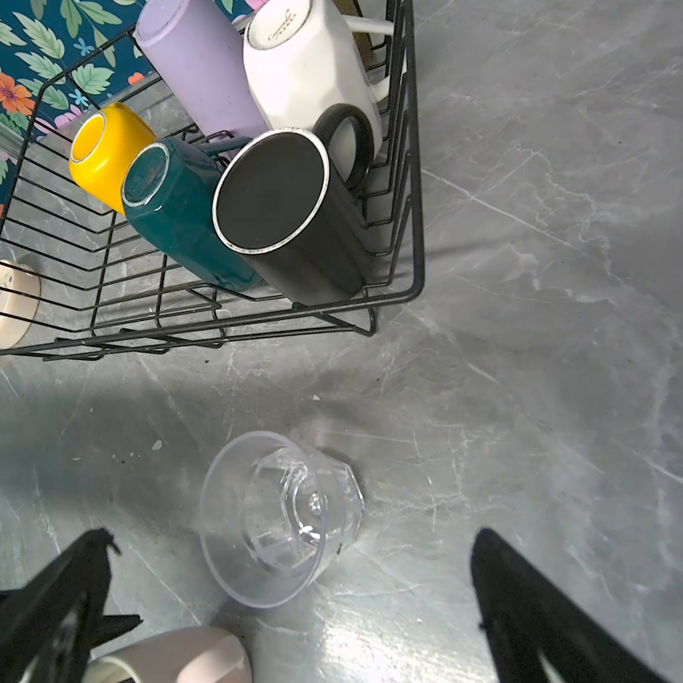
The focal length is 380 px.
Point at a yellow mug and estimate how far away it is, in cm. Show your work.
Location: (114, 136)
Opposite edges: (90, 194), (129, 108)
Size in pixels = sqrt((129 - 90)^2 + (194 - 108)^2) = 94 px
Physical size ≈ 8.4 cm
Distance from the camera = focal length * physical size / size in pixels = 380 * 8.4 / 94 = 34.0 cm
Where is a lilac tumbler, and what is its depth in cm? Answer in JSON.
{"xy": [186, 36], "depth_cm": 27.7}
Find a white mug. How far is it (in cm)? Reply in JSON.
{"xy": [303, 65], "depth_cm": 23.6}
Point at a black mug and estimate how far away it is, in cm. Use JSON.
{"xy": [288, 217], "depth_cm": 21.7}
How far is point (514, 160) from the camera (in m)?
0.284
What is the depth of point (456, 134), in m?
0.313
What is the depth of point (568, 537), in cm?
21.3
